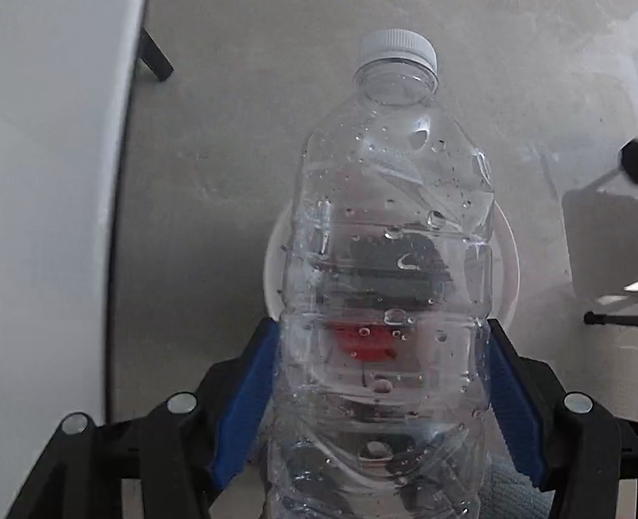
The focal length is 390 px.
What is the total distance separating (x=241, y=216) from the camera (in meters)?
0.902

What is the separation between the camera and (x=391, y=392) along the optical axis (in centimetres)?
8.9

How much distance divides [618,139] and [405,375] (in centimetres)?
127.6

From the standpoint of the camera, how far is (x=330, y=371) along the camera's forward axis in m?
0.094

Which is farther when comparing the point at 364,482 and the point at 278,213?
the point at 278,213

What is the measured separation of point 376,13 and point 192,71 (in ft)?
1.828

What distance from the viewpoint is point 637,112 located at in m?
0.907

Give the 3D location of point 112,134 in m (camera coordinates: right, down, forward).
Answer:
(-0.094, -0.053, 0.149)

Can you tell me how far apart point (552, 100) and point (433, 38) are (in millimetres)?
403

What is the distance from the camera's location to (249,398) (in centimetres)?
9.3

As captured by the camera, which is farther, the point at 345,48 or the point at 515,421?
the point at 345,48

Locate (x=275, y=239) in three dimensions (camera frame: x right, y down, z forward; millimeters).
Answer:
(-42, -19, 364)

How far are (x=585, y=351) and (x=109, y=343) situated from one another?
3.577ft

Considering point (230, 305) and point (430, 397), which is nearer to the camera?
point (430, 397)

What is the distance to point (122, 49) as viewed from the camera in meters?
0.154

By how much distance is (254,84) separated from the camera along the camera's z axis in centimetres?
93.8

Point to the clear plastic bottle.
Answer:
[385, 329]

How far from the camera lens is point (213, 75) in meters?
0.947
